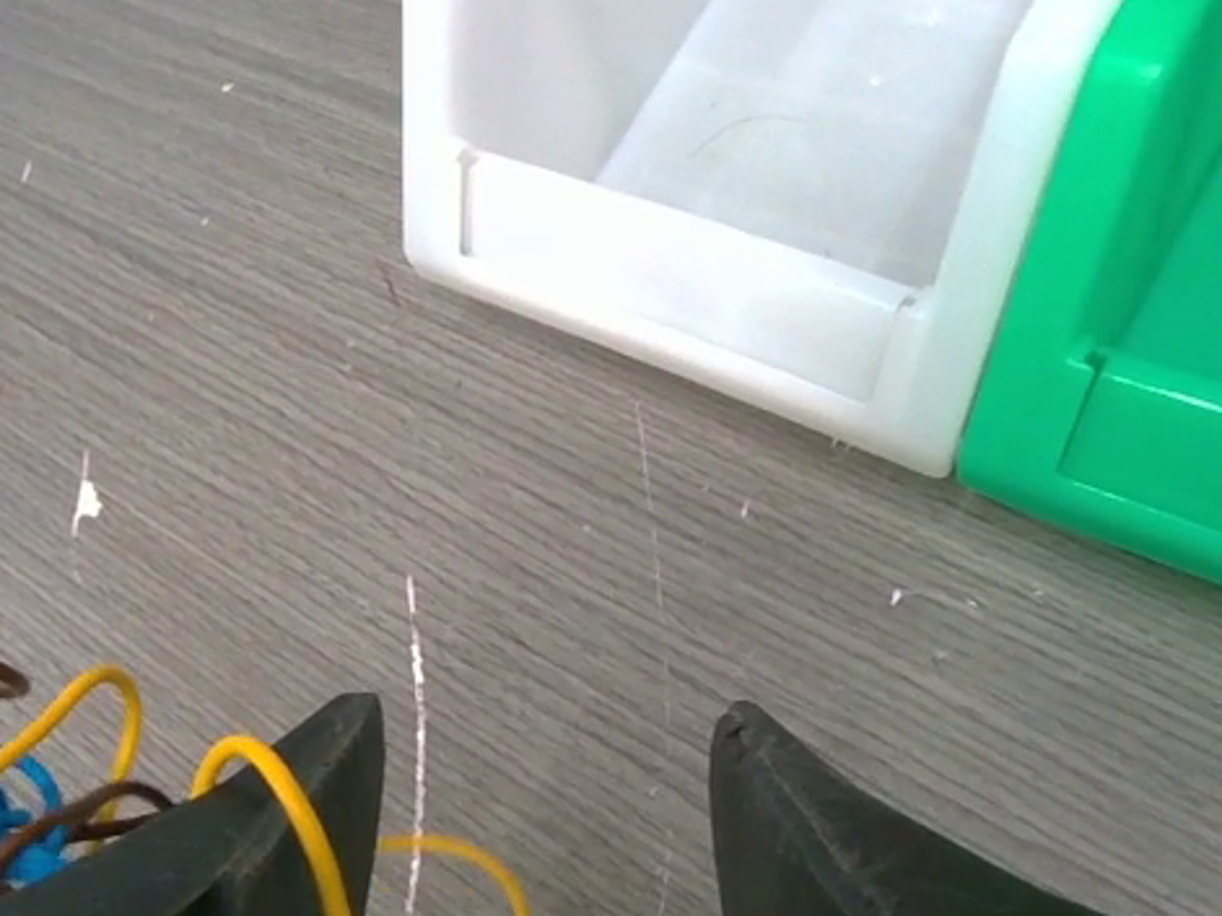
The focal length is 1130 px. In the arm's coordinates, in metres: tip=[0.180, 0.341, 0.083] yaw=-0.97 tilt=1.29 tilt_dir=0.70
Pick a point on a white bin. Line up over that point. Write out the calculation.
White bin: at (732, 136)
Spot straight below the gripper: (668, 823)
Offset right in the picture ≈ 0.023 m
Offset up in the picture ≈ 0.153 m
Picture right, in the arm's axes = (cos(yaw), sin(yaw)) = (cos(-0.97), sin(-0.97)) = (0.565, -0.825)
Picture up, in the arm's axes = (-sin(yaw), cos(yaw)) = (0.825, 0.565)
Move = offset right × picture right + offset up × picture up = 0.023 × (0.565, -0.825) + 0.153 × (0.825, 0.565) = (0.139, 0.067) m
Goal = tip + move = (0.180, 0.341) + (0.139, 0.067) = (0.319, 0.408) m
Length of the move = √(0.139² + 0.067²) = 0.154 m
Lined up to begin with (within 0.02 m)? 0.154 ≥ 0.02, so no
